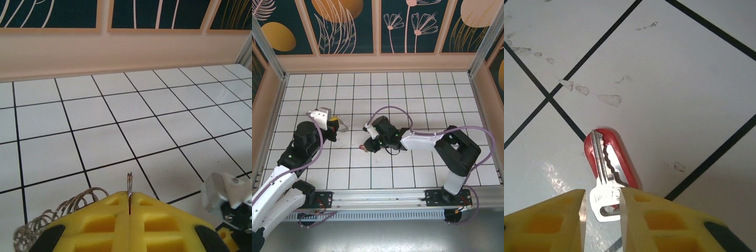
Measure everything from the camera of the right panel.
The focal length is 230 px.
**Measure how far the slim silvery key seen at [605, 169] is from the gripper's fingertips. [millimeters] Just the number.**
40

